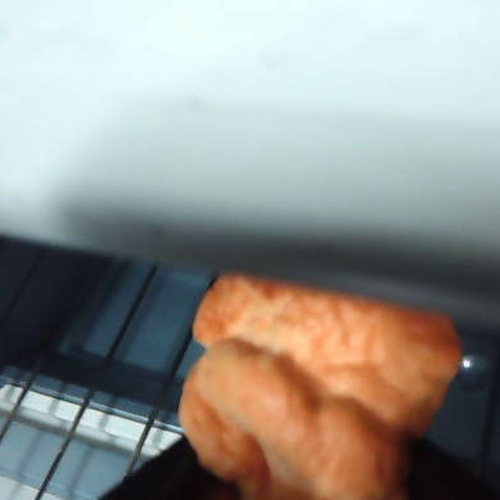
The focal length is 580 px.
The bread at (319, 387) is where the rack at (31, 426) needs to go. Does it have to move closer to the camera or farther from the camera?
A: farther
B: closer
-> B: closer
Which is it in the photo: is the rack at (31, 426) to the left or to the right of the bread at (319, 387)?
A: right
B: left
-> B: left
